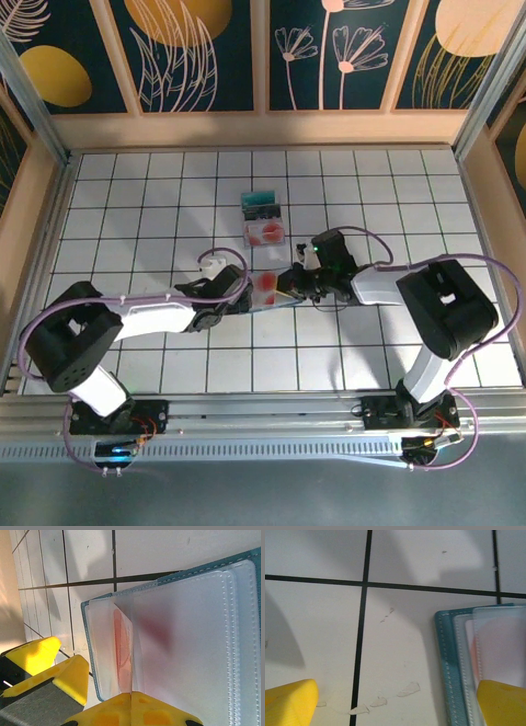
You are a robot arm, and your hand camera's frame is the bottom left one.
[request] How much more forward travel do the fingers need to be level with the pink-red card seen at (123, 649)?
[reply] 0.042m
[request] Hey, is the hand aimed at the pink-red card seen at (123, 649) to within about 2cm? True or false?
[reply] true
